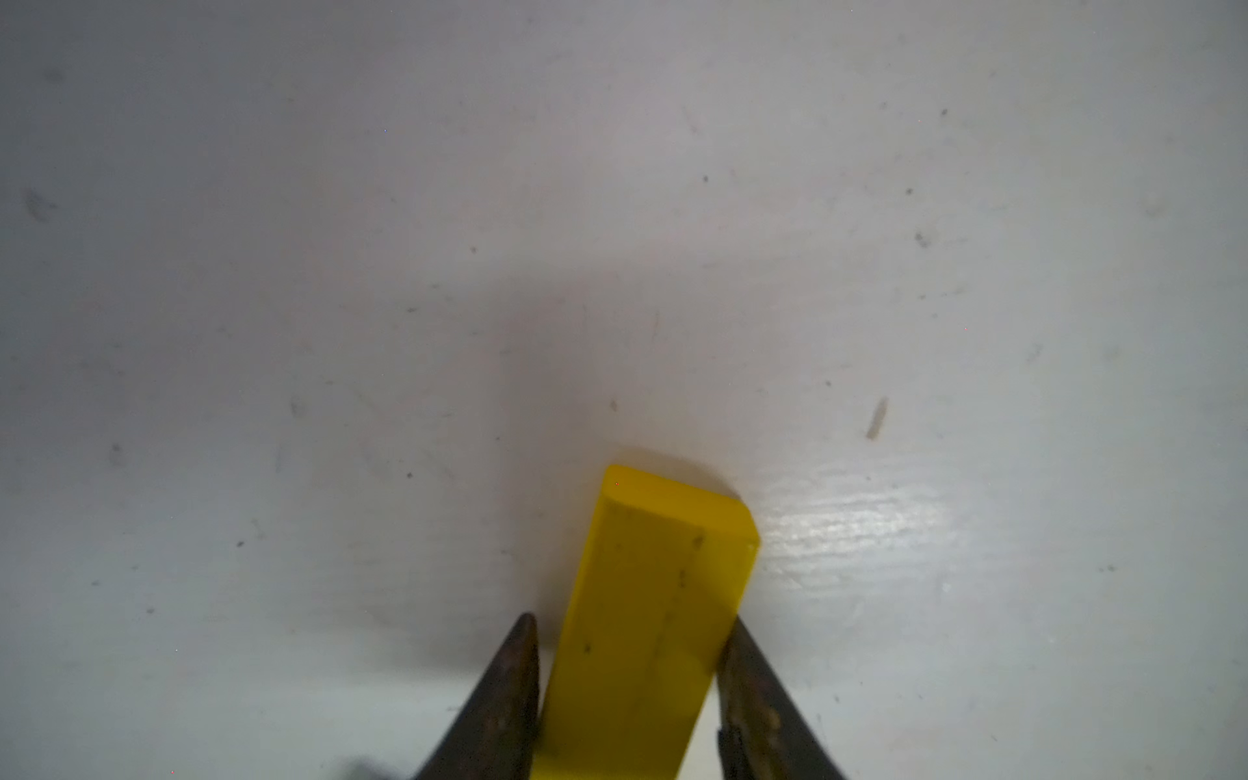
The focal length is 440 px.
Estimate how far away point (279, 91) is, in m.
0.076
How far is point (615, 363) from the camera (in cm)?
8.2
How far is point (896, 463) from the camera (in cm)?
8.2
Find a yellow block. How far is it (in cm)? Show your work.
Position in the image: (673, 537)
Edges: (565, 619), (716, 661)
Apparent size = √((716 - 565)² + (661 - 619)²) = 157 px
True size ≈ 2.9 cm
Distance from the camera = focal length · true size / apparent size = 440 · 2.9 / 157 = 8.1 cm
